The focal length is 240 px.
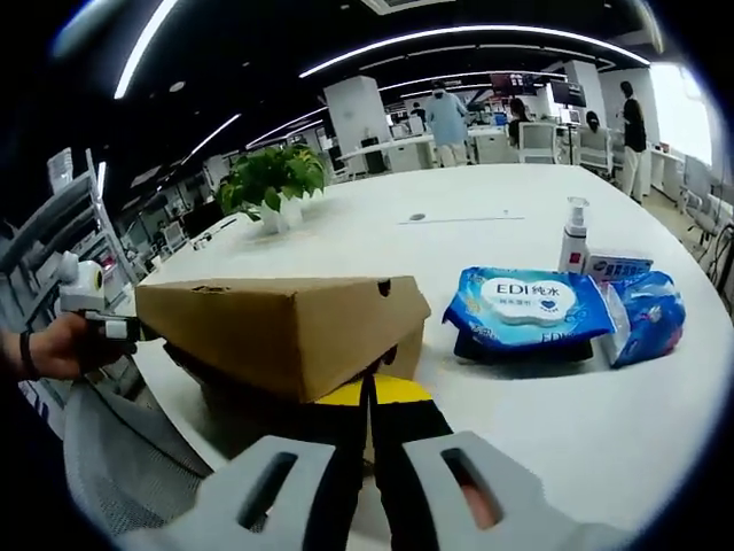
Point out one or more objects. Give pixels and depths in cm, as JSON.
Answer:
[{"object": "shoe-box lid", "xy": [281, 327], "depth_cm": 7.9}]

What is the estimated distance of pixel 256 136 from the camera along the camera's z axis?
5.052m

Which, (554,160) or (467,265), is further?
(554,160)

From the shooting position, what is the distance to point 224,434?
0.651ft

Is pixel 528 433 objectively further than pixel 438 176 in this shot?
No

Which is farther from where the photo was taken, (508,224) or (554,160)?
(554,160)

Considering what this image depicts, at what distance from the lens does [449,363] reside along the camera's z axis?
0.739 feet

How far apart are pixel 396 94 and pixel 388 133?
56.91 inches

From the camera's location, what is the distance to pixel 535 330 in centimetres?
17.4

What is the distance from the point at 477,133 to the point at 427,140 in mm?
677

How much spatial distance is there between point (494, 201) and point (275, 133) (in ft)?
20.873

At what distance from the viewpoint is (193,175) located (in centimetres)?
454.5

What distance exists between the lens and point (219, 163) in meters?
4.917

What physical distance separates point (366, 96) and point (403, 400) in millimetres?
5971

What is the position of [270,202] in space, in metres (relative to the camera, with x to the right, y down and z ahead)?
(-0.274, -0.193, 0.616)

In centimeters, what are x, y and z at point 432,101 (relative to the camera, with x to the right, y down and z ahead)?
(70.8, -186.2, 210.2)

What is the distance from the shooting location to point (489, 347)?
18.9 cm

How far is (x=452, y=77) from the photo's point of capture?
419.8 centimetres
